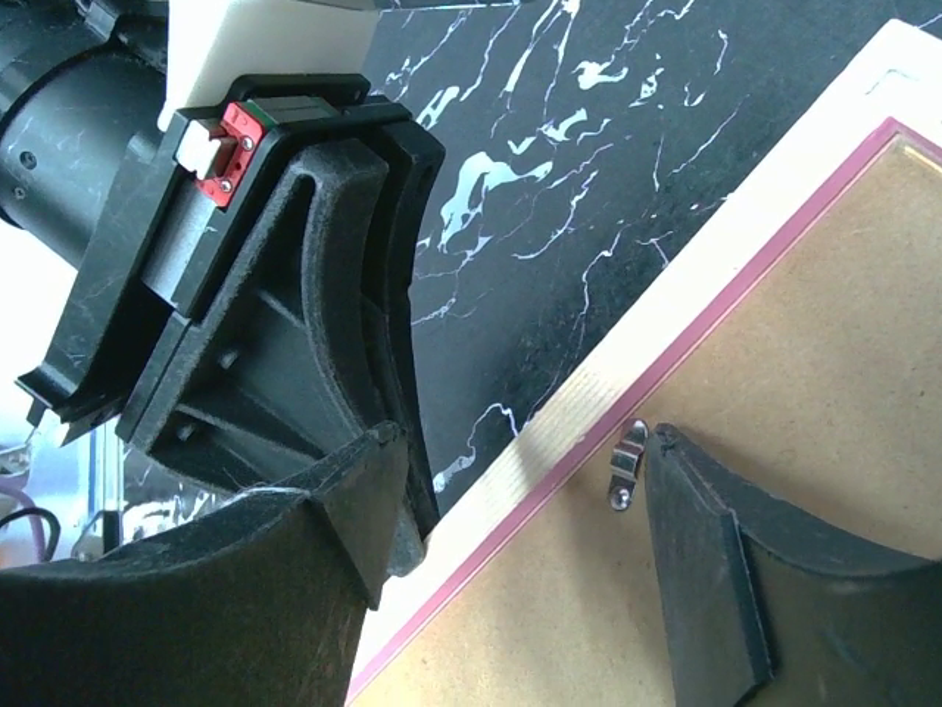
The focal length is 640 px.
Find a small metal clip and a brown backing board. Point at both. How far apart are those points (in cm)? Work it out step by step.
Small metal clip: at (629, 449), depth ≈ 16.0 cm
Brown backing board: at (932, 383), depth ≈ 12.1 cm
Offset across the image ≈ 5.6 cm
Depth offset = 16.0 - 12.1 = 3.9 cm
Total distance = √(offset across the image² + depth offset²) = √(5.6² + 3.9²) = 6.8 cm
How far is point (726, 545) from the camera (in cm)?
8.1
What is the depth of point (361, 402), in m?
0.159
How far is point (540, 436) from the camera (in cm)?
17.8
